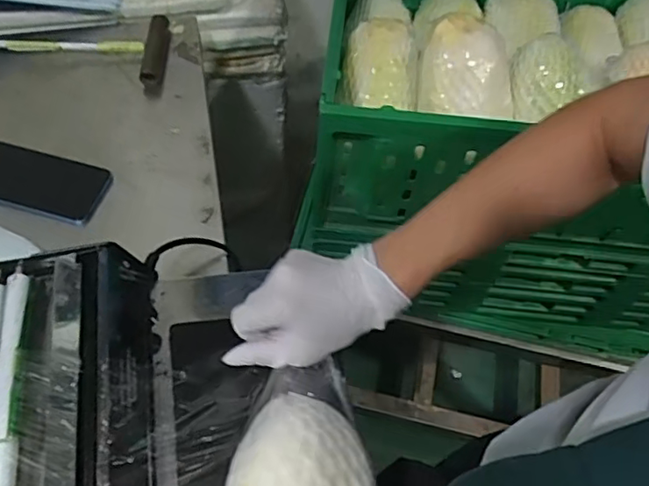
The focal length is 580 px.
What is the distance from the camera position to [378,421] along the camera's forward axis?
1.26 metres

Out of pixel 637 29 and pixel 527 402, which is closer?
pixel 637 29

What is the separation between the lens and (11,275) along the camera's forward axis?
420 mm

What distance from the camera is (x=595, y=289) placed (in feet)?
2.36

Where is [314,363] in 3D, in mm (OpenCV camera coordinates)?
(-8, 89, 436)

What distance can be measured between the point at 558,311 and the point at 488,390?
613 millimetres

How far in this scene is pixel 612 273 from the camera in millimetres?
688

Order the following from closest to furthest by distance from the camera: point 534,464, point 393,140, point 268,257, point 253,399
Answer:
point 534,464
point 253,399
point 393,140
point 268,257

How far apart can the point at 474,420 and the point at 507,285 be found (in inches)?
20.77

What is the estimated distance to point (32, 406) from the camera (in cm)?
36.8

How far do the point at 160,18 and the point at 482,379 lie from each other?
1.01 metres

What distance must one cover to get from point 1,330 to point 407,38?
19.30 inches

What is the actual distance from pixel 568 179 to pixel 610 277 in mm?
355

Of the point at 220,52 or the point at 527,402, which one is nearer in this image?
the point at 220,52

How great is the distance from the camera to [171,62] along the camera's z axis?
0.77 meters

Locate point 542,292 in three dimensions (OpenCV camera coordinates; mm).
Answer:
(273, 62, 743)

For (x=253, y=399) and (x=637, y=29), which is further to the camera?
(x=637, y=29)

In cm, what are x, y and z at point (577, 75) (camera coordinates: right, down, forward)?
(26.4, -17.5, 61.2)

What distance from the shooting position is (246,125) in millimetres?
1034

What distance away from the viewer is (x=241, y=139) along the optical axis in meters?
1.06

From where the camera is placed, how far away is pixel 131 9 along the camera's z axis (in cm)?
80.6

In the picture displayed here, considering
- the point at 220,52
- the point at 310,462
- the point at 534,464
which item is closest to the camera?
the point at 534,464

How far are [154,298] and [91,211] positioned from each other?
215 mm
